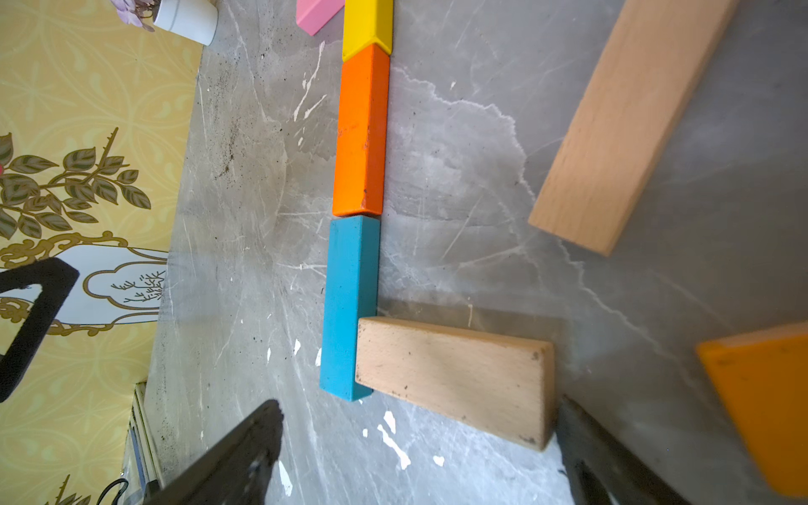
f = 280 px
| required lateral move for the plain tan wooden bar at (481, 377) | right |
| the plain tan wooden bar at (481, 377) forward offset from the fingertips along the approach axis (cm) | 1.0 |
